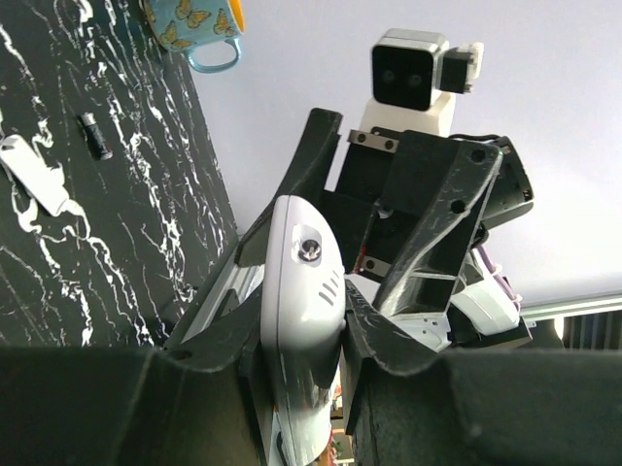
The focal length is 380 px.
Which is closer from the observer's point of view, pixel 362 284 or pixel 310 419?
pixel 310 419

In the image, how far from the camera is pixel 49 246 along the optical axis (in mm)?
279

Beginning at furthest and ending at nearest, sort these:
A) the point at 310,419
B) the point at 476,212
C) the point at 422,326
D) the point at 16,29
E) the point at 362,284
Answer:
1. the point at 362,284
2. the point at 422,326
3. the point at 16,29
4. the point at 476,212
5. the point at 310,419

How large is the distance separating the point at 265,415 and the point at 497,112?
0.743m

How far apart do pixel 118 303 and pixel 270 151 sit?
18.34 inches

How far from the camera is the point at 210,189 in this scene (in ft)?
2.066

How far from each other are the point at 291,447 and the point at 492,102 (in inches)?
28.93

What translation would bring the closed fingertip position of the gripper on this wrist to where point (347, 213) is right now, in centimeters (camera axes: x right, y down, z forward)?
(2.5, -3.5, 10.3)

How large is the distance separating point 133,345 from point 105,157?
0.180 m

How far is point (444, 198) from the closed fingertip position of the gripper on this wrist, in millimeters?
97

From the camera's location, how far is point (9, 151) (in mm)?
255

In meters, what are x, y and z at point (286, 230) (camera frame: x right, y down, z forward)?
(-0.006, -0.001, 0.093)

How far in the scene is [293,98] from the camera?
2.305ft

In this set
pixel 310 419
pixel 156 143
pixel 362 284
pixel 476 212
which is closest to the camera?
pixel 310 419

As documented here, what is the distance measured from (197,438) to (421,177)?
0.209 metres

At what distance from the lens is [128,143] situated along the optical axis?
40.9 cm

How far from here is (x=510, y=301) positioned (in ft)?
1.552

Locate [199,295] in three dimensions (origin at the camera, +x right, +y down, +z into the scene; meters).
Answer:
(-0.155, 0.081, 0.519)

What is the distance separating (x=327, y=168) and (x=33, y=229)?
21.4 centimetres

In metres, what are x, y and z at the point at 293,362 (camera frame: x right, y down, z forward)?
(-0.004, 0.029, 0.086)

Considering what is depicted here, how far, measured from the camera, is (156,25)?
50.5 cm

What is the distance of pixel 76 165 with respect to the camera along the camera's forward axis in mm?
323

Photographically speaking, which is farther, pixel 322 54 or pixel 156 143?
pixel 322 54

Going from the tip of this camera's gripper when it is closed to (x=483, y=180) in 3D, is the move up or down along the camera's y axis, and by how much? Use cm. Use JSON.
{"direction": "up", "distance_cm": 4.9}

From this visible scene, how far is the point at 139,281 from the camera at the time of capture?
0.386 meters

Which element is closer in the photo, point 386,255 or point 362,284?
point 386,255

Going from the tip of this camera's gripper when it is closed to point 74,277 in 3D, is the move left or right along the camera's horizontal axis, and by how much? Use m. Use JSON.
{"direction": "left", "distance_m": 0.188}
